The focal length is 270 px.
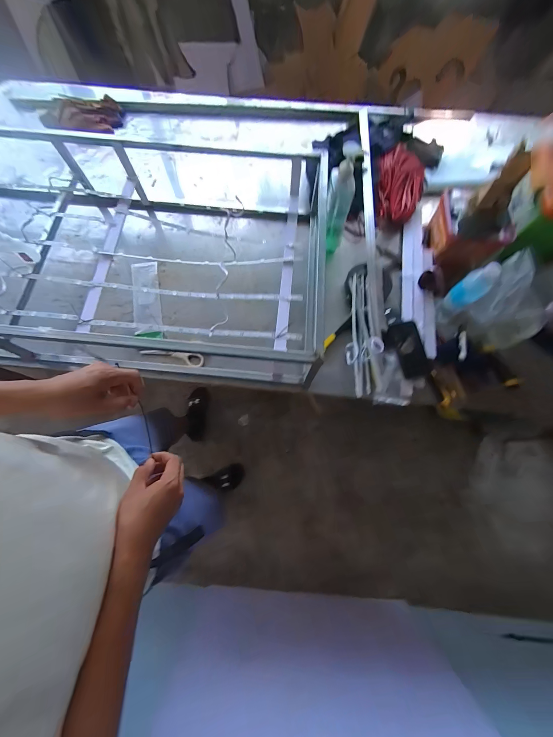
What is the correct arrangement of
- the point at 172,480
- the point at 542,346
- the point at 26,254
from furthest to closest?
1. the point at 542,346
2. the point at 26,254
3. the point at 172,480

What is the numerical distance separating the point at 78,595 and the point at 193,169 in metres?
1.12

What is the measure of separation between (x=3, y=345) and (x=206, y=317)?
1.623ft

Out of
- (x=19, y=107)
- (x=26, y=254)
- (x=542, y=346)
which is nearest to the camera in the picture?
(x=26, y=254)

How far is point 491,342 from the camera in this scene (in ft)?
2.49

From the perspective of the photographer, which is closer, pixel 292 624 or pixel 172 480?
pixel 172 480

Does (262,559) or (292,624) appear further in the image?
(262,559)

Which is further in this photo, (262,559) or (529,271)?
(262,559)

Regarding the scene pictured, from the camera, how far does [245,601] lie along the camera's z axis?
107.5cm

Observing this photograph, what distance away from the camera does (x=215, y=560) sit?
3.951ft

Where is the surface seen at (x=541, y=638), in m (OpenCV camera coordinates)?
(1.032, 1.051, 1.033)

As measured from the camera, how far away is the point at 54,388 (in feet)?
1.21

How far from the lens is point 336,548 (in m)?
1.18

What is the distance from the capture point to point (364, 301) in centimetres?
78.2

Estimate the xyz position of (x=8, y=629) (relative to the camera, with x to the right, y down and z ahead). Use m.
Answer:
(-0.189, 0.184, 0.187)

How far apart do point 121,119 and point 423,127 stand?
1150 mm

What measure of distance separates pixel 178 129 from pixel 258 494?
1.58 m

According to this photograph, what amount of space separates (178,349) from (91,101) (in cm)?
120.1

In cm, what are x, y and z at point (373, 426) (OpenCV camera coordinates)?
(45.6, 27.0, 124.9)

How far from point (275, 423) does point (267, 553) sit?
1.915 ft

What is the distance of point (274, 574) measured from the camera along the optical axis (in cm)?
118.9

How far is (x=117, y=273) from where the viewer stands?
2.777 feet

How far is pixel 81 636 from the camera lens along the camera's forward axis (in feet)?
0.81
